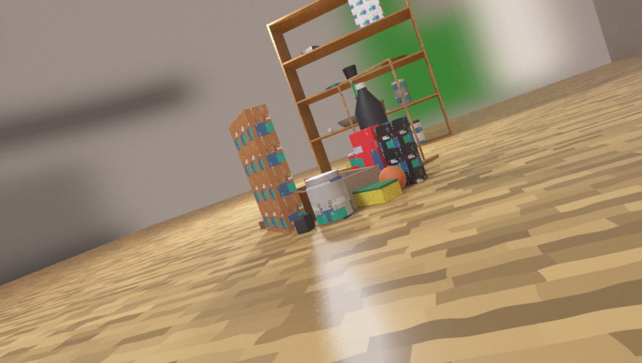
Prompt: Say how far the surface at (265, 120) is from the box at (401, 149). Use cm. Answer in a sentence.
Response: In the real scene, the surface at (265, 120) and the box at (401, 149) are separated by 34.7 cm, point to point.

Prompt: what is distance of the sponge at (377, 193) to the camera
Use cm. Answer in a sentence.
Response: The depth of the sponge at (377, 193) is 87.6 cm.

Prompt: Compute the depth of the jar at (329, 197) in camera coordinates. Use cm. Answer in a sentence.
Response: The picture puts the jar at (329, 197) at a depth of 84.4 cm.

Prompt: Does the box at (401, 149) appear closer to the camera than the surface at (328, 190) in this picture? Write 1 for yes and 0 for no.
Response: 0

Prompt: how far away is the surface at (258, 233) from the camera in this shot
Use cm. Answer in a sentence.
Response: The range from the camera to the surface at (258, 233) is 112.1 cm.

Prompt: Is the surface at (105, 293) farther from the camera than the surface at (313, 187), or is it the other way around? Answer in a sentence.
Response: Of the surface at (105, 293) and the surface at (313, 187), the one sitting further away is the surface at (105, 293).

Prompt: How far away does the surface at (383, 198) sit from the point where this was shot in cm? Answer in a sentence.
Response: The depth of the surface at (383, 198) is 86.8 cm.

